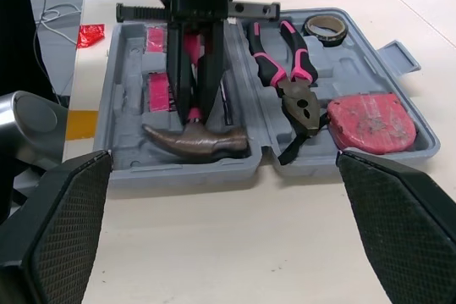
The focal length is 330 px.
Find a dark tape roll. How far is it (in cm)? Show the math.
Location: (321, 24)
Edges: (308, 18), (343, 39)
Apparent span = sqrt((343 - 308)^2 + (39 - 18)^2) = 41 px
Physical span: about 4.3 cm
Depth = focal length * physical span / apparent span = 330 * 4.3 / 41 = 34.6 cm
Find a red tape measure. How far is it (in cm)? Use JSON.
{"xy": [371, 119], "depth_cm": 24.2}
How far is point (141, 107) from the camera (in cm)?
27.2
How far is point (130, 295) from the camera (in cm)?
18.5
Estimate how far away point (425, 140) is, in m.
0.231
